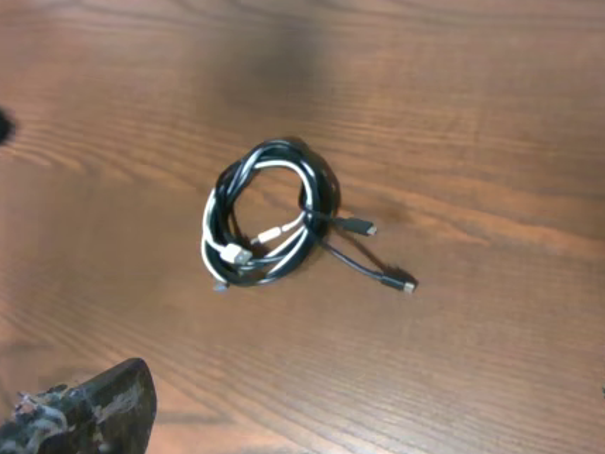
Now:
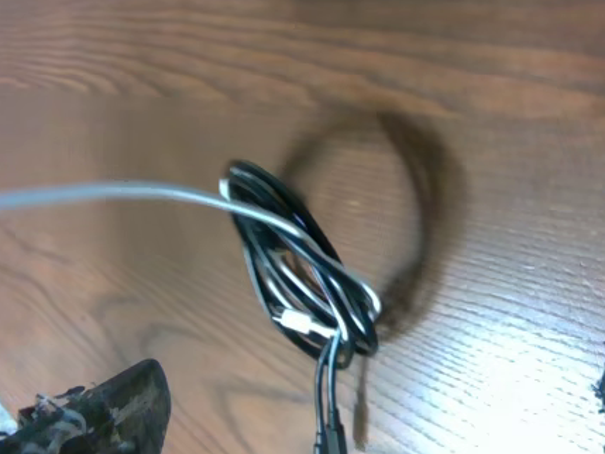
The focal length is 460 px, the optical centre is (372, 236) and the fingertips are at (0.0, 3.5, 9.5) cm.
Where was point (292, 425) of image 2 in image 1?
[202, 444]
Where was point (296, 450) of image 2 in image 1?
out of view
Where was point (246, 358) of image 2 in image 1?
[168, 391]
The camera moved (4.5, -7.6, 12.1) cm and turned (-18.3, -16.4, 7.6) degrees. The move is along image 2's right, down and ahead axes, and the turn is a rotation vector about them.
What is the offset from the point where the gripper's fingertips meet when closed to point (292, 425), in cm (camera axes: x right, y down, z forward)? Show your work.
In image 1: (202, 444)
Lens distortion: small
Corrected for the turn = (202, 444) rotated by (18.3, 16.4, -7.6) degrees = (365, 288)
Disparity in y = 288 - 425 = -137 px
Pixels from centre = 288 - 236 = 52 px
Depth = (focal length × move down - pixels from centre × move ahead) / disparity = (460 × (-7.6) - 52 × 12.1) / (-137) = (-3496 - 629.2) / (-137) = -4125.2 / (-137) = 30.1 cm
Right of the camera = (x - centre x) × depth / focal length = (292 - 372) × 30.1 / 460 = -5.2 cm
Down from the camera = (y - centre y) × depth / focal length = (425 - 236) × 30.1 / 460 = 12.4 cm
From the fingertips = (right, down, depth) - fingertips = (-5.2, 12.4, 30.1) - (0.0, 3.5, 9.5) = (-5.2, 8.9, 20.6) cm
Between the fingers? no
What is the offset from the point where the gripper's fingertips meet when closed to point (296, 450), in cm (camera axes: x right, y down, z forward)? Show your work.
In image 1: out of view, so can't triangulate
Estimated depth ≈ 30.1 cm
Right of the camera ≈ -5.0 cm
Down from the camera ≈ 14.2 cm
From the fingertips = (right, down, depth) - fingertips = (-5.0, 14.2, 30.1) - (0.0, 3.5, 9.5) = (-5.0, 10.7, 20.6) cm
Between the fingers? no
